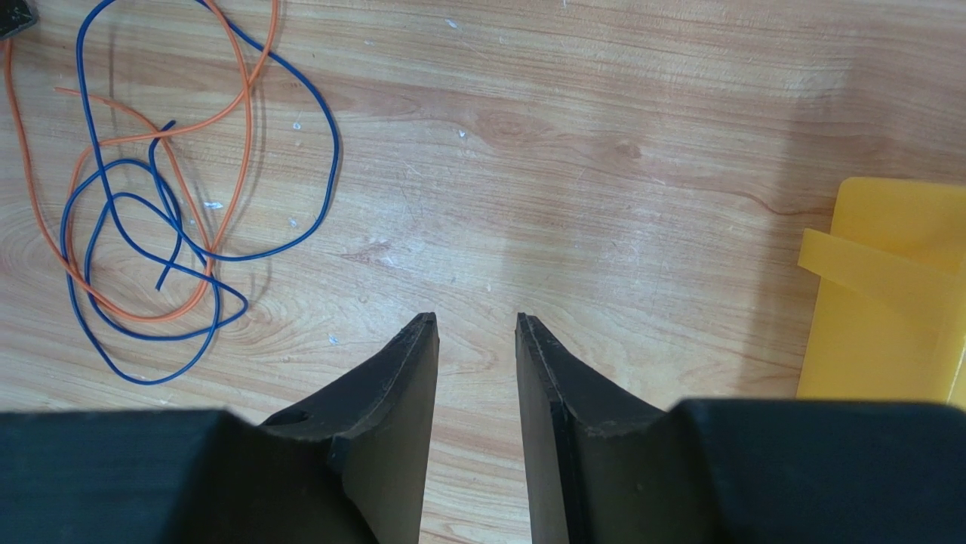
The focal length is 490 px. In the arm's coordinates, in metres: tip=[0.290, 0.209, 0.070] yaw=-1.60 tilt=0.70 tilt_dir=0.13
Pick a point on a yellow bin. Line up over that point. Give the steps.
Yellow bin: pixel (887, 341)
Spot straight below the gripper: (494, 286)
Error right in the image ≈ 0.119 m
Error up in the image ≈ -0.003 m
Image right, in the arm's axes = (cos(yaw), sin(yaw)) = (cos(-1.60), sin(-1.60)) = (-0.029, -1.000)
Image up, in the arm's axes = (-sin(yaw), cos(yaw)) = (1.000, -0.029)
Move = error right × image right + error up × image up = 0.119 × (-0.029, -1.000) + (-0.003) × (1.000, -0.029) = (-0.006, -0.119) m
Goal = tip + move = (0.290, 0.209) + (-0.006, -0.119) = (0.284, 0.090) m
Length of the move = √((-0.006)² + (-0.119)²) = 0.119 m
Already lined up (within 0.02 m)? 0.119 ≥ 0.02, so no
